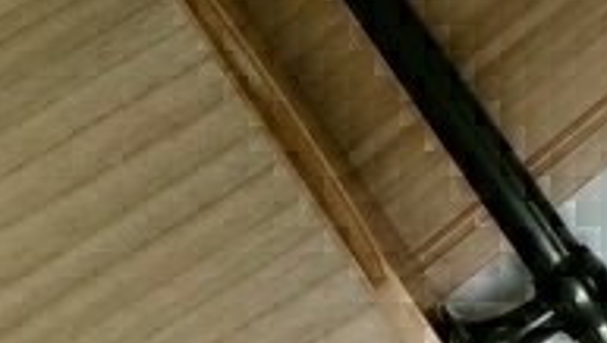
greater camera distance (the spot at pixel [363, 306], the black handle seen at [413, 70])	The spot at pixel [363, 306].
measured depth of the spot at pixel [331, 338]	439 millimetres.
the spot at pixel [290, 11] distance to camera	451 millimetres.
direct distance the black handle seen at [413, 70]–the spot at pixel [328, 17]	84 millimetres.
